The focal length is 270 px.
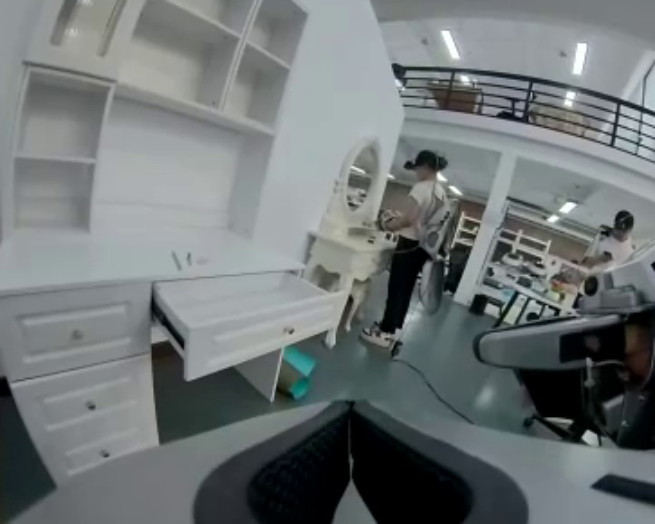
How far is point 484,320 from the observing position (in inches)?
136.13

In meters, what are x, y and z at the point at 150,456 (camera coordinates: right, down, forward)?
(-0.050, 0.053, 0.059)

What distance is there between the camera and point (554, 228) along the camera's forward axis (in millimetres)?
4525

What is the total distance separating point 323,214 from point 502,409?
6.649 feet

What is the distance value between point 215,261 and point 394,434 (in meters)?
0.915

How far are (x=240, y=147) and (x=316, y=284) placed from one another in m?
1.230

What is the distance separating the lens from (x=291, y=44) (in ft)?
3.660

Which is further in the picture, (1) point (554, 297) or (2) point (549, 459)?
(1) point (554, 297)

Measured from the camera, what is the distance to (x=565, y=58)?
2778mm

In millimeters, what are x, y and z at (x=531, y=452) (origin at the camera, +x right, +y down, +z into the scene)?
(52, 50, 51)

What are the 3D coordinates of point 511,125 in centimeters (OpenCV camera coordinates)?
(280.4, -213.7, 344.9)

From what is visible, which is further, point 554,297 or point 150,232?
point 554,297

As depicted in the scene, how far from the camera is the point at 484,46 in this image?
352.1 centimetres

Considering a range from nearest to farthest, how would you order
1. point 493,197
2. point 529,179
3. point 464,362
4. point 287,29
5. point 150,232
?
point 150,232 < point 287,29 < point 464,362 < point 493,197 < point 529,179

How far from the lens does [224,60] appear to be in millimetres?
947

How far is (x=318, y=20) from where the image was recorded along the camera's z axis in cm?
136.0

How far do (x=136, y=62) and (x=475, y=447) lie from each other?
1.393 metres

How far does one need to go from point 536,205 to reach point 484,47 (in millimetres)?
3158

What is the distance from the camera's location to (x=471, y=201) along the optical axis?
15.601 feet

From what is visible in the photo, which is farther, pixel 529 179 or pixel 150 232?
pixel 529 179

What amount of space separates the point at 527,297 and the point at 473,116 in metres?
3.145

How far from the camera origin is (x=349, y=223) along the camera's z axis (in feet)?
7.498

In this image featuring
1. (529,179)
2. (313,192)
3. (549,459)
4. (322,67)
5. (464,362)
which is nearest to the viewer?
(549,459)
